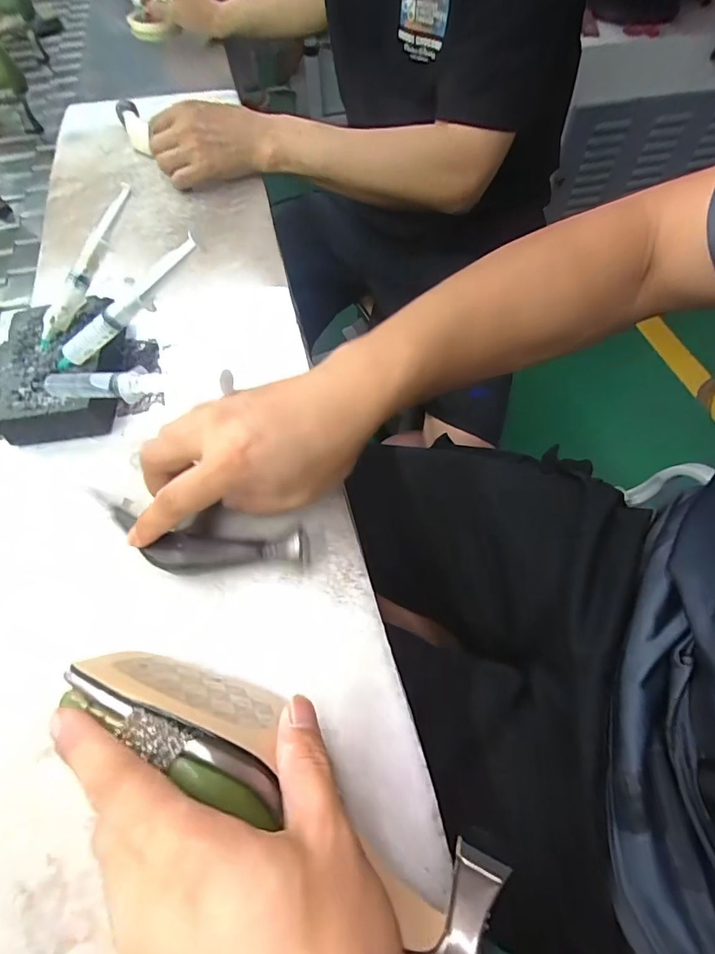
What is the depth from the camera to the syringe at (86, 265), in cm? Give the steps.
Edges: (130, 185), (42, 347)
Actual size parallel to the image plane ~ 15.2 cm
Size in the image = sqrt((130 - 42)**2 + (347 - 185)**2) = 184 px
Focal length ~ 470 px
Distance = focal length * actual size / size in the image = 470 * 15.2 / 184 = 38.8 cm
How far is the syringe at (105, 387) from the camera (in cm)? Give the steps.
Edges: (44, 387), (165, 387)
Actual size parallel to the image plane ~ 8.7 cm
Size in the image = 165 - 44 = 121 px
Distance = focal length * actual size / size in the image = 470 * 8.7 / 121 = 33.8 cm
